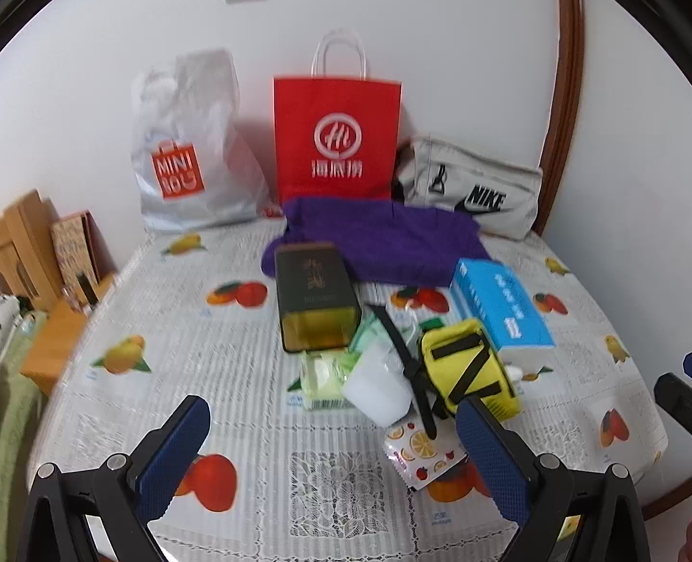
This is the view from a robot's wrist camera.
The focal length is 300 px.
Prompt: Pixel 394,418 and pixel 461,331: distance, in millimetres? Use a full sentence.
Response: The vector from pixel 394,418 to pixel 461,331 has a length of 103 millimetres.

Prompt: Which is nearer to us in this shot, pixel 394,418 or pixel 282,377? Use a full sentence.
Response: From the camera's viewpoint, the closer of pixel 394,418 and pixel 282,377 is pixel 394,418.

Prompt: I need the depth offset of pixel 413,282 relative to pixel 461,331, please. Give it in millimetres. Use a full sentence.
Response: Subtracting the depth of pixel 461,331 from that of pixel 413,282 gives 154 millimetres.

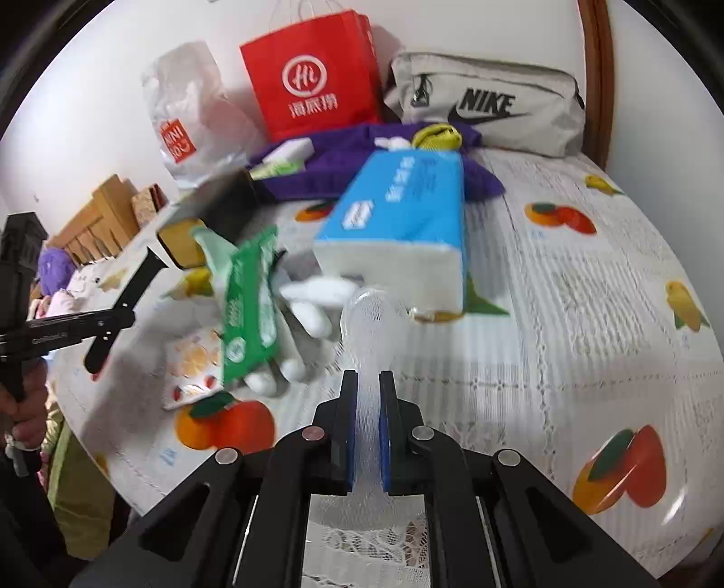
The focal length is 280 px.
Prompt: Pixel 521,425 and pixel 551,328: distance, in millimetres? Use a full sentence.
Response: The vector from pixel 521,425 to pixel 551,328 has a length of 71 millimetres.

Prompt: Which is nearer to us in this shot, pixel 560,385 or pixel 544,233? Use a full sentence.
Response: From the camera's viewpoint, the closer of pixel 560,385 and pixel 544,233 is pixel 560,385.

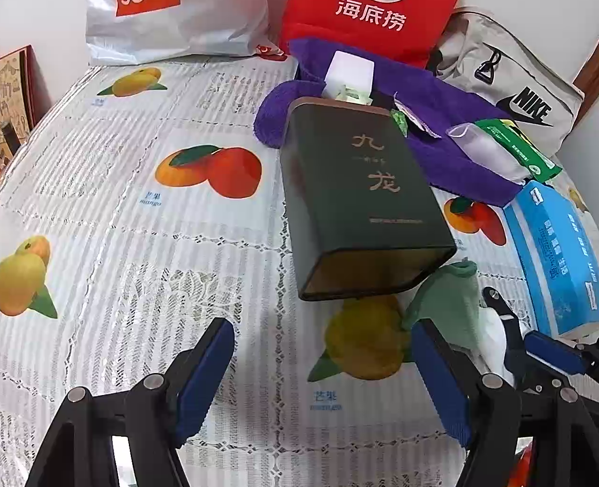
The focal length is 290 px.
Prompt: Pixel 349,29 and pixel 553,237: distance, in millimetres? Use a full sentence.
Response: The vector from pixel 349,29 to pixel 553,237 has a length of 360 millimetres.

Prompt: Which is nearer to us in this shot, pixel 132,129 or pixel 349,29? Use a full sentence.
Response: From the camera's viewpoint, the closer of pixel 132,129 and pixel 349,29 is pixel 132,129.

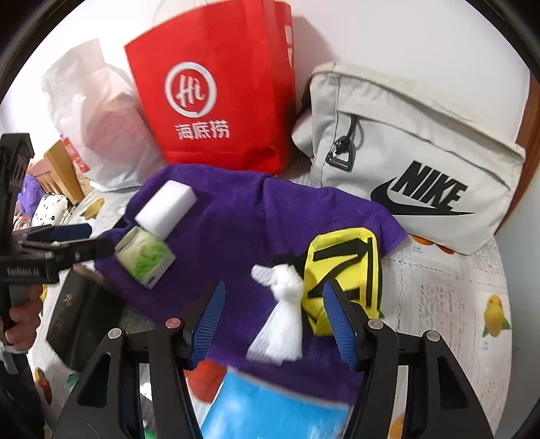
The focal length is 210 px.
Prompt: Pixel 110,131 and pixel 281,267: distance, in millimetres? Use a full sentence.
Response: The vector from pixel 110,131 to pixel 281,267 has a length of 362 millimetres.

